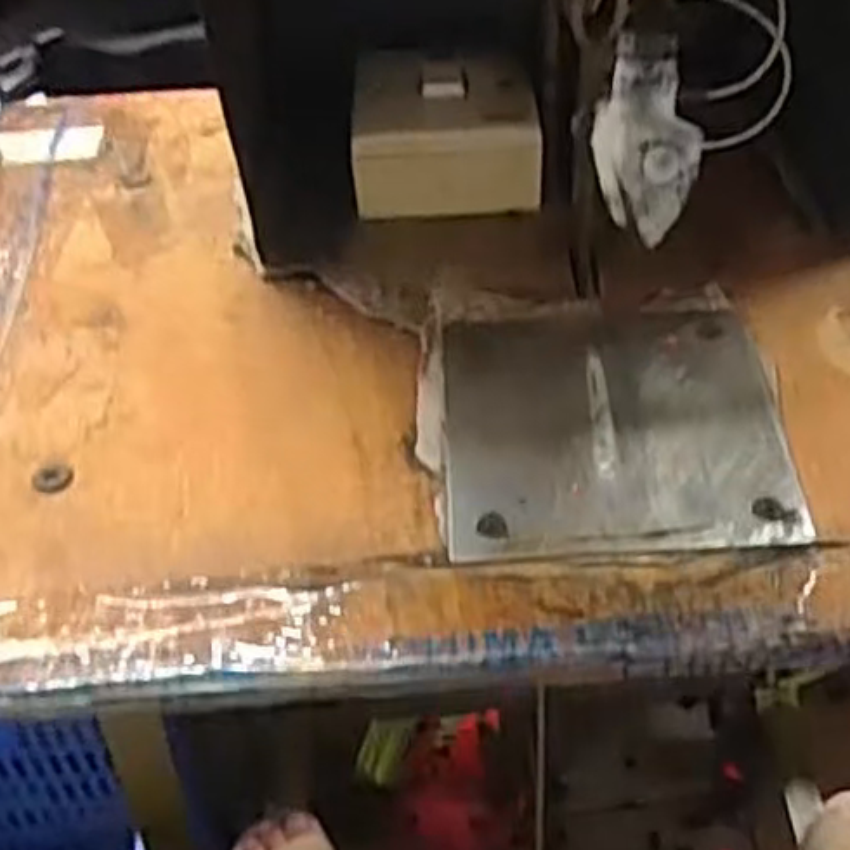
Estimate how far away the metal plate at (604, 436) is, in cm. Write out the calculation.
Endpoints: (440, 452), (785, 434)
Actual size: about 13.1 cm
Apparent size = sqrt((785 - 440)^2 + (452 - 434)^2) = 345 px
Focal length: about 1160 px
Depth = focal length * actual size / apparent size = 1160 * 13.1 / 345 = 44.0 cm
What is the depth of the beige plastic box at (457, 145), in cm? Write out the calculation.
Endpoints: (351, 137), (542, 137)
Actual size: about 9.1 cm
Apparent size = 542 - 351 = 191 px
Depth = focal length * actual size / apparent size = 1160 * 9.1 / 191 = 55.3 cm
